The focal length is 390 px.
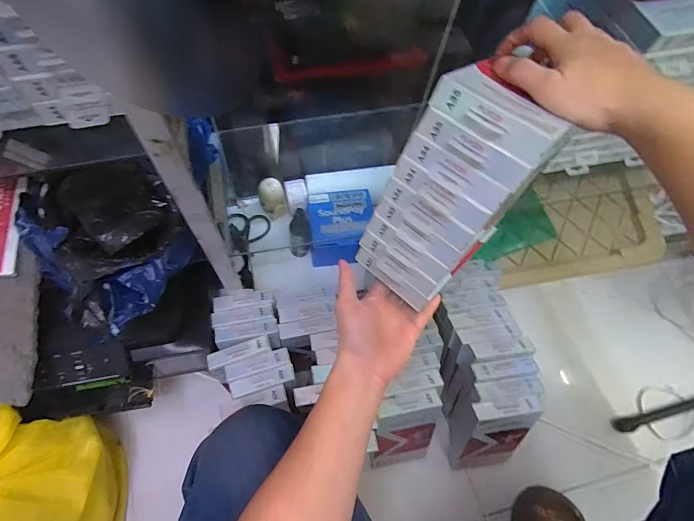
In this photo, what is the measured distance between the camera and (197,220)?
43.8cm

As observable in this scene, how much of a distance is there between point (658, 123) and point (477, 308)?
430 mm

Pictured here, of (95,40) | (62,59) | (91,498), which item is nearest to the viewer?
(62,59)

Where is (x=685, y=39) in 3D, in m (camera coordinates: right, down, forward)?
(0.372, -0.245, 0.481)

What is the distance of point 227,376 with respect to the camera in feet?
1.95

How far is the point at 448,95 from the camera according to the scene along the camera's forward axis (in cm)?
33.7

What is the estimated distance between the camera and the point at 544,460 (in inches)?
33.05

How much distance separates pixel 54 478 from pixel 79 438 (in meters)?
0.06

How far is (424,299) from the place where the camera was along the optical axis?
1.524 feet

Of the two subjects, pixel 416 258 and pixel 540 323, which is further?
pixel 540 323

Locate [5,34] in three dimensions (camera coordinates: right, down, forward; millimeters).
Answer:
(-260, -173, 270)

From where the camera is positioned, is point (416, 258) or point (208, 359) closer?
point (416, 258)

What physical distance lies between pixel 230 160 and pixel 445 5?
488mm

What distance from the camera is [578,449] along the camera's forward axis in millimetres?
835

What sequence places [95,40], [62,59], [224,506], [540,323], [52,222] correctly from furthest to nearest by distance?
[540,323] → [52,222] → [224,506] → [95,40] → [62,59]

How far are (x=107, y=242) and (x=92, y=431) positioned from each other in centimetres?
41.3

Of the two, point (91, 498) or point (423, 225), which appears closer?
point (423, 225)

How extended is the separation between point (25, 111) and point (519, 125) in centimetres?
42.3

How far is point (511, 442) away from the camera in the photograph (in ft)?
2.32

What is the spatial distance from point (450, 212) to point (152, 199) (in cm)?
35.9

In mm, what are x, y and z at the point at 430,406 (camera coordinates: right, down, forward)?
(126, 224, 618)

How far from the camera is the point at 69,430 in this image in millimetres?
580

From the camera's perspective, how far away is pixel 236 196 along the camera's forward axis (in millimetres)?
866
